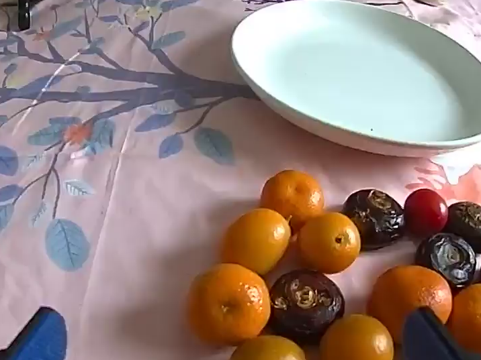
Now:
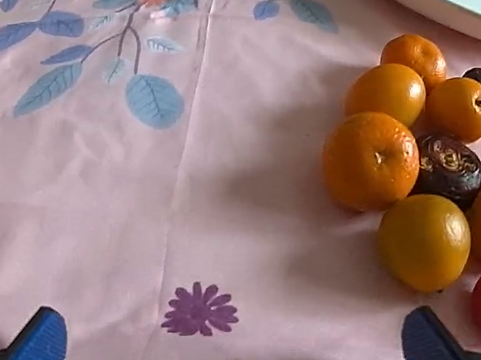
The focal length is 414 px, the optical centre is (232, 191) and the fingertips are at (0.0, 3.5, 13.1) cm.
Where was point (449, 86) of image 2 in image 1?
[313, 225]
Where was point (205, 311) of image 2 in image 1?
out of view
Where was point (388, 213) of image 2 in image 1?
[236, 351]
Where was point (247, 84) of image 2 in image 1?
[143, 227]
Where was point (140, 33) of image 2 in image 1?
[60, 175]
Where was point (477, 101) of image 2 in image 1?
[338, 239]
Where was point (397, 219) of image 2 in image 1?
out of view
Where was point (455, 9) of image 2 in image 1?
[344, 132]
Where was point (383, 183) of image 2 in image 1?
[228, 329]
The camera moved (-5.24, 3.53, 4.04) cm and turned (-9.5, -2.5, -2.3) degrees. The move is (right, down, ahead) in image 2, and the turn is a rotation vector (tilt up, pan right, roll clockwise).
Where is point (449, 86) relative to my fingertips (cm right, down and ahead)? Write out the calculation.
Match in image 1: (313, 225)
Lens distortion: too large to triangulate
Depth by eye ≈ 17.8 cm
Right of the camera ≈ 10.6 cm
Down from the camera ≈ -5.1 cm
From the fingertips = (right, down, depth) - fingertips = (10.6, -5.1, 17.8) - (0.0, 3.5, 13.1) = (10.6, -8.6, 4.7) cm
Is that point where the fingertips would close? no
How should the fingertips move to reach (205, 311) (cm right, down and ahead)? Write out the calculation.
Match in image 1: out of view, so can't triangulate
Depth by eye ≈ 14.6 cm
Right of the camera ≈ -1.0 cm
Down from the camera ≈ 4.4 cm
From the fingertips = (right, down, depth) - fingertips = (-1.0, 4.4, 14.6) - (0.0, 3.5, 13.1) = (-1.0, 0.9, 1.5) cm
Is that point where the fingertips would close? maybe
